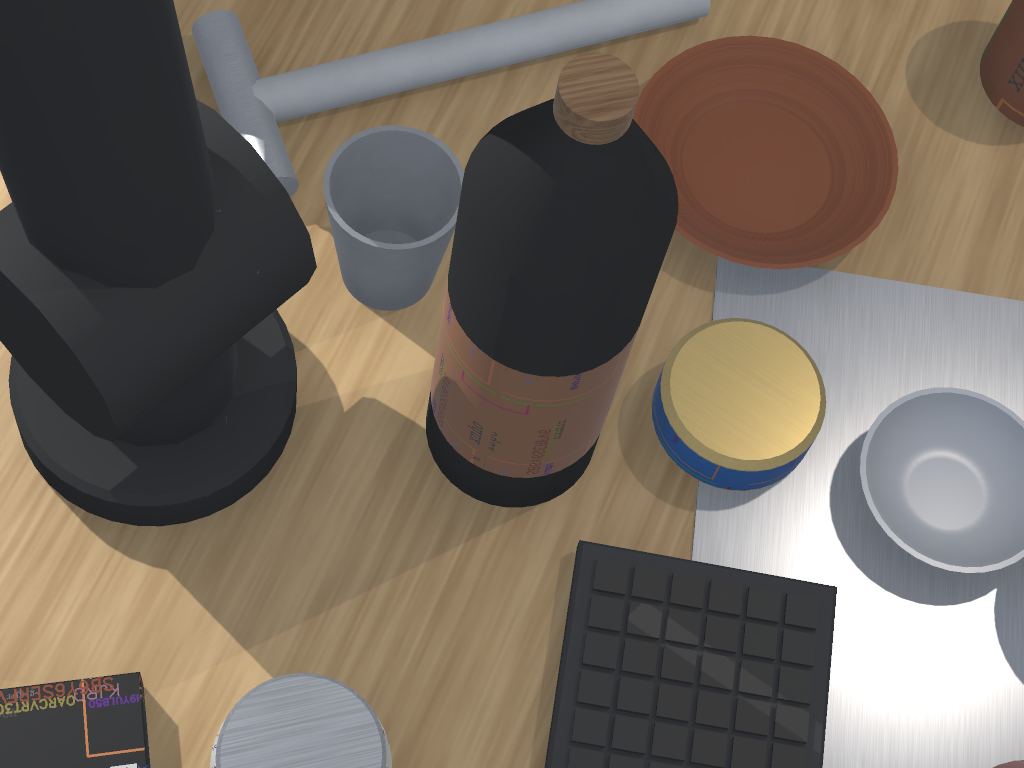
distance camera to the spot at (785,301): 102 centimetres
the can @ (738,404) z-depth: 95 centimetres
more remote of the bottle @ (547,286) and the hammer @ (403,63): The hammer
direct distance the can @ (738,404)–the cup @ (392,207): 21 centimetres
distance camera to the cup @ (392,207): 99 centimetres
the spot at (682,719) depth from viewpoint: 90 centimetres
